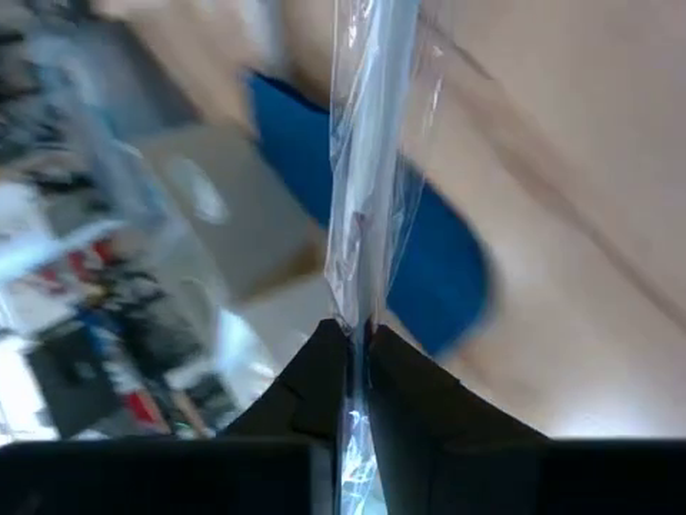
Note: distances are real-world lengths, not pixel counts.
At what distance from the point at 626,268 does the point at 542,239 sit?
31 millimetres

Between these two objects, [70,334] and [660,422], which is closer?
[660,422]

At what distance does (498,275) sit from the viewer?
0.696ft

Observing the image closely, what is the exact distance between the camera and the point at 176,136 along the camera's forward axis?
32.6 cm

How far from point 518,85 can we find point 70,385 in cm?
334.2

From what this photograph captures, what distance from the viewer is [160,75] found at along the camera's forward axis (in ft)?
1.376

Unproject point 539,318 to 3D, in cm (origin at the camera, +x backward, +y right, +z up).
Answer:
(-20.4, 8.4, -2.6)

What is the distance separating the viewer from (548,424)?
231mm

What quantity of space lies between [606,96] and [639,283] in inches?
2.51

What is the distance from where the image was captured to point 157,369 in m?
3.102

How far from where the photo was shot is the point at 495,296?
22.0cm

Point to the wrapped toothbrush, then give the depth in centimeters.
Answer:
[353, 328], 10.2 centimeters

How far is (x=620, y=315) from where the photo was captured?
17.3 centimetres

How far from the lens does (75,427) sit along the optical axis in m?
2.748

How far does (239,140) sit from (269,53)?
98 mm

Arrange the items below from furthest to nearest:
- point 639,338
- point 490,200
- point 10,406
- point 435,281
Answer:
1. point 10,406
2. point 435,281
3. point 490,200
4. point 639,338

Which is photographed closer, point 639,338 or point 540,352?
point 639,338

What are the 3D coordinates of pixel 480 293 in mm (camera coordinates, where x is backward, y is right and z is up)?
(-223, 64, -17)
